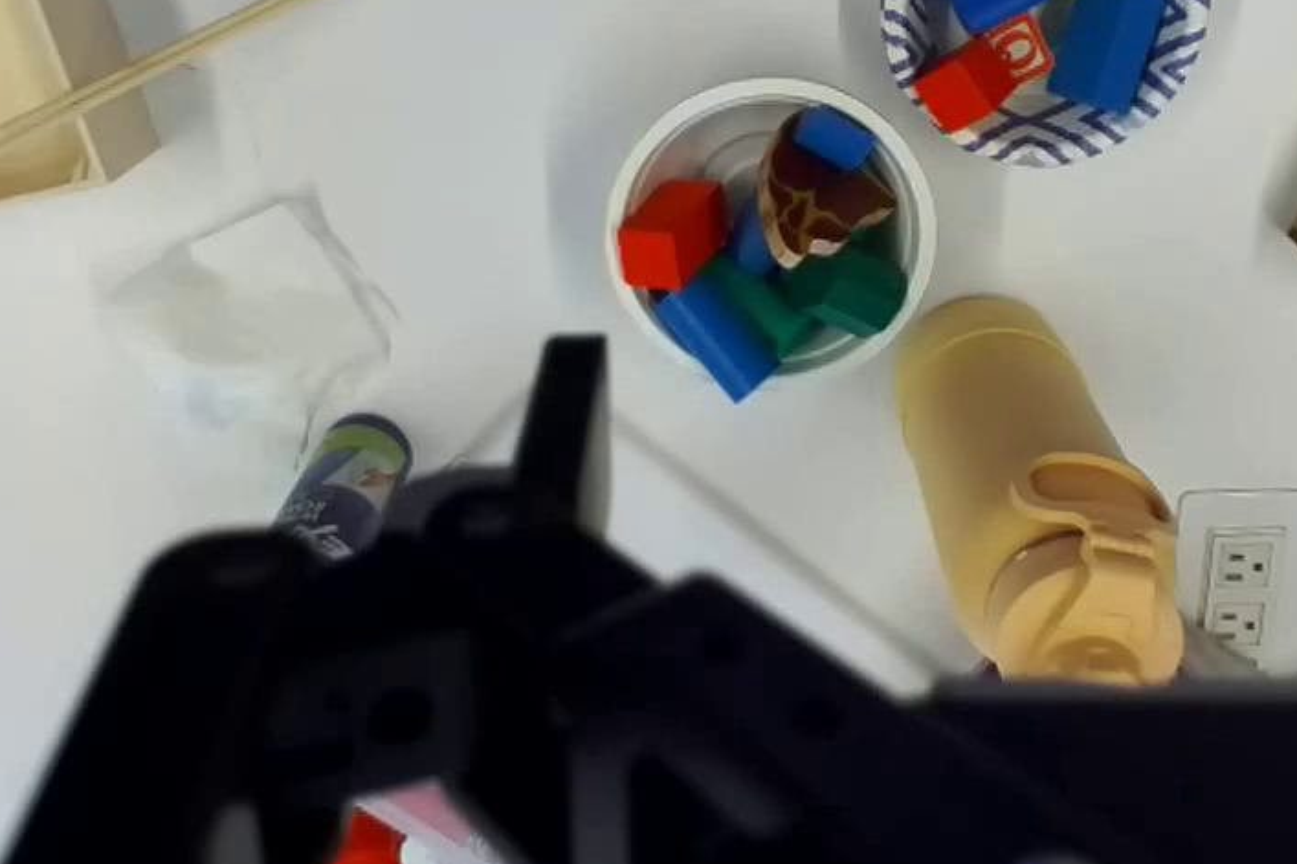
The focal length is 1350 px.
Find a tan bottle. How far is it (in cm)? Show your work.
Location: (989, 417)
Opposite edges: (930, 529), (1136, 468)
Size in pixels = sqrt((1136 - 930)^2 + (529 - 468)^2) = 215 px
Physical size: about 8.6 cm
Distance = focal length * physical size / size in pixels = 1350 * 8.6 / 215 = 54.0 cm
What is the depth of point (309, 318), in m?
0.680
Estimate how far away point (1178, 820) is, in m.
0.084
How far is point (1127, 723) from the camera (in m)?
0.093
